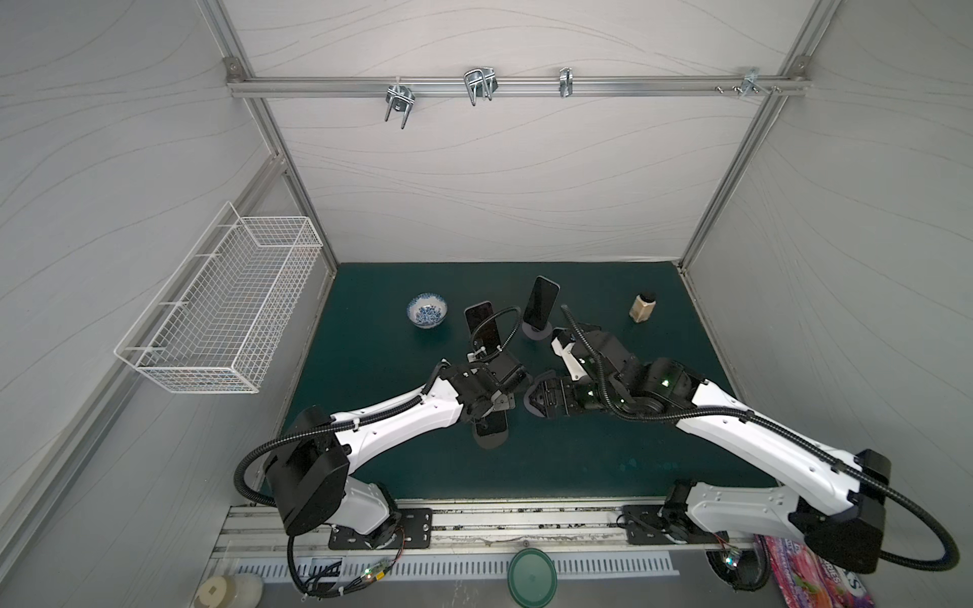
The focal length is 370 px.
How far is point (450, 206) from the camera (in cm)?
110.0
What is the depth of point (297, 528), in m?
0.421
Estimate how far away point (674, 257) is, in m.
1.273
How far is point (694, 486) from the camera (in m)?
0.666
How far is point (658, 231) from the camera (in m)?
1.187
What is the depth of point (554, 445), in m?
0.862
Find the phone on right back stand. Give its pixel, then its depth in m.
(543, 296), 1.101 m
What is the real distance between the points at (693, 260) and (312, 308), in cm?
125.6
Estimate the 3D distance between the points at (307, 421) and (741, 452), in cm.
53.3
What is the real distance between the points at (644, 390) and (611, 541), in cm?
44.0
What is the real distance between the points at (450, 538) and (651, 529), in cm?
40.8
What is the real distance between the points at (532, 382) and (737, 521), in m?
0.370
